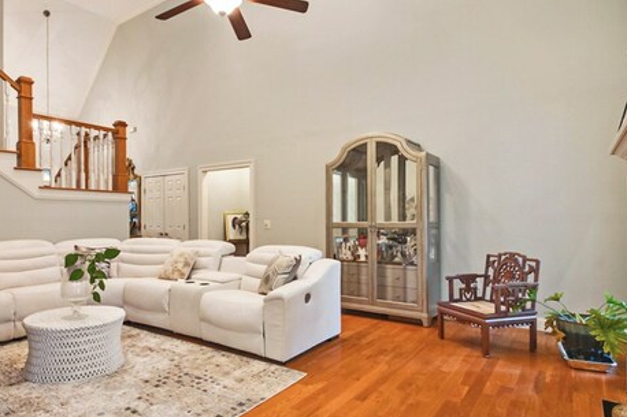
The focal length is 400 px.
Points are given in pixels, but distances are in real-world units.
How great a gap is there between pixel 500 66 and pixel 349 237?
240 cm

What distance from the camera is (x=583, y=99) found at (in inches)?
159

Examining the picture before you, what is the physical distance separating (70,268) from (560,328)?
153 inches

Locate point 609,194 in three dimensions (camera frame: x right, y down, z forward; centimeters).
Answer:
(272, -12, 394)

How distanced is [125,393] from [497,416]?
7.55 ft

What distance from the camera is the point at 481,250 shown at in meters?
4.48

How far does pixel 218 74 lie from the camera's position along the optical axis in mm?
6608

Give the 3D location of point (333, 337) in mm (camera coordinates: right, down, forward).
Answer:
(174, 1220, 3736)

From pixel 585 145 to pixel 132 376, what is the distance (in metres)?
4.46

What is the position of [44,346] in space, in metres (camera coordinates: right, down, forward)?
(-1.90, 0.97, 2.60)

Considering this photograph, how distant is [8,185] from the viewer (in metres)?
4.34

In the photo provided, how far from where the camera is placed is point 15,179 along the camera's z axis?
14.4 feet

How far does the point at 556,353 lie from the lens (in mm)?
3501

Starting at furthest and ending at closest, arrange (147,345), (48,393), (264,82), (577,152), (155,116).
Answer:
(155,116) → (264,82) → (577,152) → (147,345) → (48,393)

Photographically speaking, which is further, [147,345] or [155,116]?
[155,116]

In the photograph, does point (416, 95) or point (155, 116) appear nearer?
point (416, 95)

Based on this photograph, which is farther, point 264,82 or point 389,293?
point 264,82

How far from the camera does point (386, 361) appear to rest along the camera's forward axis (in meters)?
3.21

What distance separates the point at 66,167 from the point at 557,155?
19.1 feet

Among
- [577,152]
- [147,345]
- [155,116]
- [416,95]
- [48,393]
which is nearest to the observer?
[48,393]

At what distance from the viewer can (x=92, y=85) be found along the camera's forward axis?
867 centimetres

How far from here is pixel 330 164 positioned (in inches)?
191

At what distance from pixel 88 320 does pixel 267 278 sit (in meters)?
1.49
